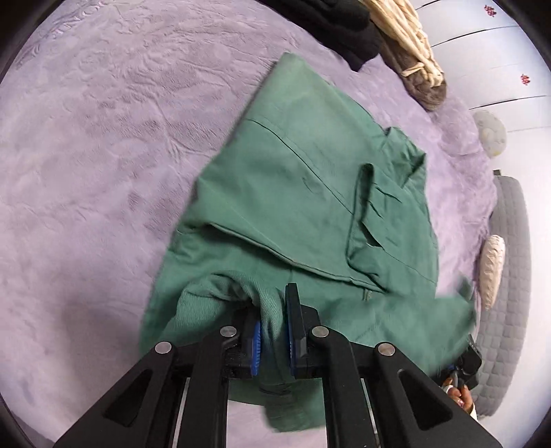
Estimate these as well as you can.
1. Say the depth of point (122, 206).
Approximately 119 millimetres
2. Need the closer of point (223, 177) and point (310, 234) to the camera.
Point (223, 177)
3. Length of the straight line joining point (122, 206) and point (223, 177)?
Approximately 77 millimetres
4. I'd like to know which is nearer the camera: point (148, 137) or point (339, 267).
Point (148, 137)
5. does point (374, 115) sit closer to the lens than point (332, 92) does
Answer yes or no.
No
